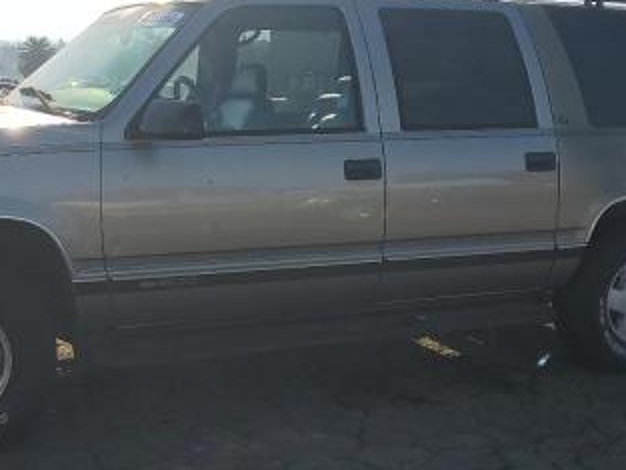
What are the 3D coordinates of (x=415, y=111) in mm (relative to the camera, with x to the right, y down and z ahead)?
(478, -586, 4561)

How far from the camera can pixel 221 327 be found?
4.26 m

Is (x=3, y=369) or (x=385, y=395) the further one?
(x=385, y=395)

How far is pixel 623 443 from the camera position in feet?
14.4

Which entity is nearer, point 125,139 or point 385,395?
point 125,139

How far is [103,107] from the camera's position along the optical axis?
3.97 metres

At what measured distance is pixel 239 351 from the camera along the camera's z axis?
4.23 metres

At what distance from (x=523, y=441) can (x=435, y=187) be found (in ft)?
4.05

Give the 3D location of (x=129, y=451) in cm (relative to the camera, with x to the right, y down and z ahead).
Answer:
(-79, 93, 404)

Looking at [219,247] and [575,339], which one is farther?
[575,339]

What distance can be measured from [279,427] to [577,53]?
8.30 ft

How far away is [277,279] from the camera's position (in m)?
4.29

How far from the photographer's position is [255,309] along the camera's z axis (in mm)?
4315

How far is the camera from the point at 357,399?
4830 mm

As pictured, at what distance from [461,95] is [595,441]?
174 cm

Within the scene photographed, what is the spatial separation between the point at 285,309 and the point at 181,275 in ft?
1.87

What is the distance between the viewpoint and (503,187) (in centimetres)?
477

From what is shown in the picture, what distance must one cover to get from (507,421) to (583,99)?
1.73m

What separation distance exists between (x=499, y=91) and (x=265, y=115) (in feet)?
4.29

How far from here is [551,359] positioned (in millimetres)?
5664

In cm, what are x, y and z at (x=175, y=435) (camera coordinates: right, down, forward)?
(-62, 90, 425)
